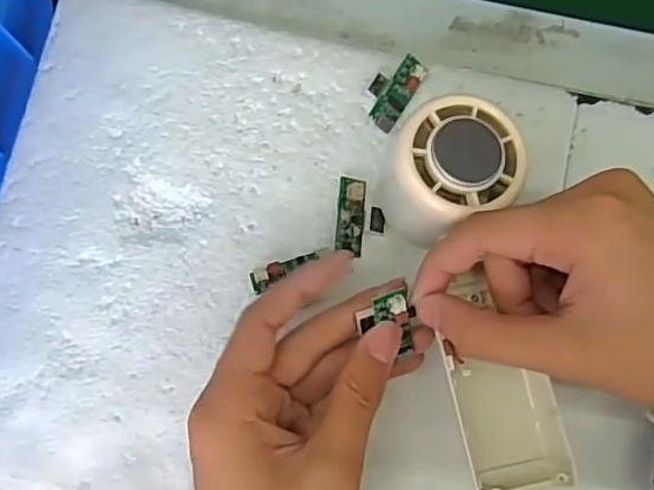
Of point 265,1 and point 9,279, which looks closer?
point 9,279

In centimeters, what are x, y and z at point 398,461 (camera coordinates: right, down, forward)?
(3.4, 10.2, 30.8)

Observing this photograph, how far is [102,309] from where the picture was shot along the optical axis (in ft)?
1.04

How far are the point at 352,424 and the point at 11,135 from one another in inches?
8.75

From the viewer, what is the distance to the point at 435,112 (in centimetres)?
27.5

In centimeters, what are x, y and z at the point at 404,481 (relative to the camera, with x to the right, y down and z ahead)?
(3.7, 11.1, 30.7)

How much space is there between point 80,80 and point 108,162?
46mm

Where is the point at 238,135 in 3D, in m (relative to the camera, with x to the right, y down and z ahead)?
(-0.044, -0.055, 0.331)

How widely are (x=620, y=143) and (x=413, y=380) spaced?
0.16 metres

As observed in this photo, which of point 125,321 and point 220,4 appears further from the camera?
point 220,4

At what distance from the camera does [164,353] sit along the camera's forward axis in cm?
31.3

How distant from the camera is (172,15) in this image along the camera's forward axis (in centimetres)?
33.9

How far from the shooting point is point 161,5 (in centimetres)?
34.1

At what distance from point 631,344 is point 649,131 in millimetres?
150

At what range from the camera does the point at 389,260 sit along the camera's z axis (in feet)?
1.04

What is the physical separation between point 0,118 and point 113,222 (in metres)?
0.08

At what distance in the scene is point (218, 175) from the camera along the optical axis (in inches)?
12.89

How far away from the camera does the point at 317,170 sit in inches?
12.91

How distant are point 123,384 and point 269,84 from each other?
0.16 m

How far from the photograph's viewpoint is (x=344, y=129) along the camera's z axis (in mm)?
331
